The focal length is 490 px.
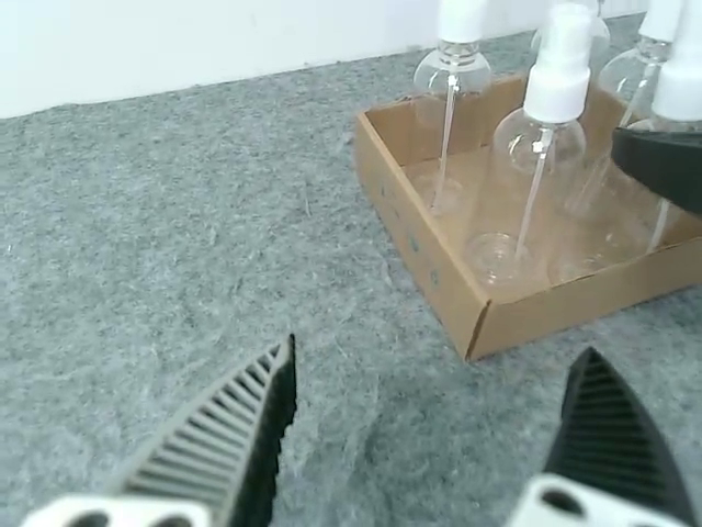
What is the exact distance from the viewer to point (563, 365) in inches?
9.52

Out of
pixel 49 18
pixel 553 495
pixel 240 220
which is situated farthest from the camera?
pixel 49 18

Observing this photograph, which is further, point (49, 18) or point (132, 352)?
point (49, 18)

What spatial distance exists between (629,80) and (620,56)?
13 millimetres

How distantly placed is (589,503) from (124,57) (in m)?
0.425

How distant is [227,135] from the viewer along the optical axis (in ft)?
1.212

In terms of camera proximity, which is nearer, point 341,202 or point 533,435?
point 533,435

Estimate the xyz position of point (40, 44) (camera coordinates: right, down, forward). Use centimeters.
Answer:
(-22.7, -16.1, 36.3)

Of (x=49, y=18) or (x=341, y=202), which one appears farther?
(x=49, y=18)

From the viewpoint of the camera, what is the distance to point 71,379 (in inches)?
9.64

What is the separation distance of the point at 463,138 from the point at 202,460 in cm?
29.8

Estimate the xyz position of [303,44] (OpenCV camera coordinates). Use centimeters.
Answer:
(-3.9, -18.4, 41.5)

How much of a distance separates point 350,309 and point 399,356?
3.8 centimetres

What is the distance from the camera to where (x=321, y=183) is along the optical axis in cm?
33.3

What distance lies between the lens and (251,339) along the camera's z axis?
25.6 cm

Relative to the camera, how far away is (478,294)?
0.208m

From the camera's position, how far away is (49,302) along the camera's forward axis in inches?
10.84

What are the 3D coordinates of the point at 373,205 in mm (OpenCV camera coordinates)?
(15, -38, 318)

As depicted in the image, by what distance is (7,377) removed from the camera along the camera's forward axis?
0.809ft

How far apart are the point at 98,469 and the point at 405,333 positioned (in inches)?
6.05

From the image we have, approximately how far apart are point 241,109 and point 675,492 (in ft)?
1.240

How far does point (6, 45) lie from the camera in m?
0.356

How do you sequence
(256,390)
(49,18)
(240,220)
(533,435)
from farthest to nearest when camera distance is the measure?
(49,18) → (240,220) → (533,435) → (256,390)
